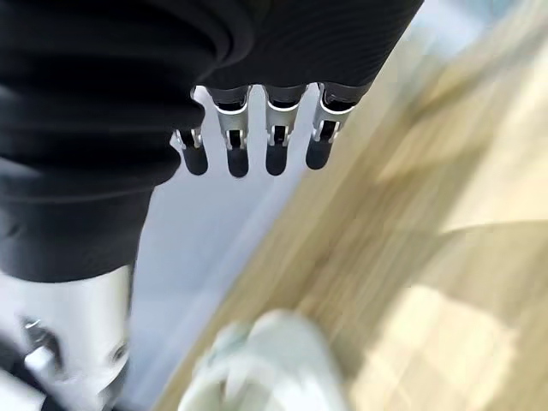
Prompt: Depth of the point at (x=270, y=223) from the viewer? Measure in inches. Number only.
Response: 19

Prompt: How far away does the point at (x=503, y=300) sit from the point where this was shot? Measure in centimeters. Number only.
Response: 12

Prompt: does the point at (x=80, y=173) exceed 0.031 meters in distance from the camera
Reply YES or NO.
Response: YES

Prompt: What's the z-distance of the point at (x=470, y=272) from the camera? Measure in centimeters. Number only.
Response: 15

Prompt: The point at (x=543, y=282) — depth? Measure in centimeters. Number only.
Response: 11

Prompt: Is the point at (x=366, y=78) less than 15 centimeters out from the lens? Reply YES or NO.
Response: YES

